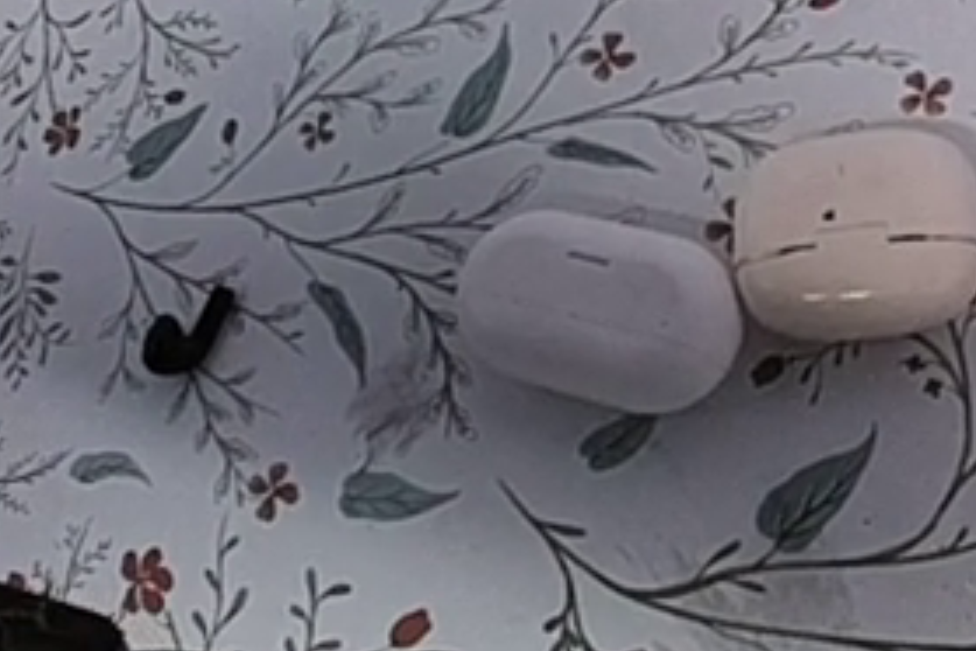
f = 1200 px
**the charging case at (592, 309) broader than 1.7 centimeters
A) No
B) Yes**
B

